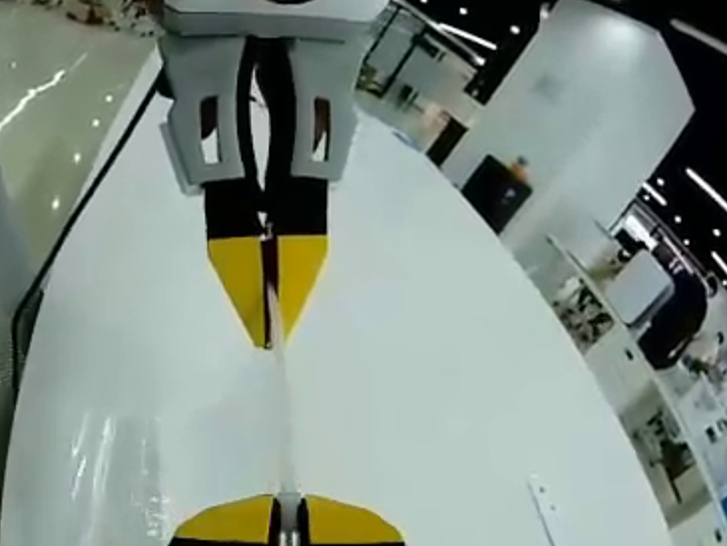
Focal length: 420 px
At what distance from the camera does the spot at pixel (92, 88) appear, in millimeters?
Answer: Its depth is about 2486 mm.
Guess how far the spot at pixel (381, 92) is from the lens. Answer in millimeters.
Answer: 5904 mm, roughly.
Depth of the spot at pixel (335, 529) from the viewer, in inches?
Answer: The camera is 3.2 in from the spot at pixel (335, 529).
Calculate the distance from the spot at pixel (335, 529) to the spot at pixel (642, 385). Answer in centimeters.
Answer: 273.8 cm
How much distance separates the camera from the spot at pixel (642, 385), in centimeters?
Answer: About 211.5 cm from the camera.
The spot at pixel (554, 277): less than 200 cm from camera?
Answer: no
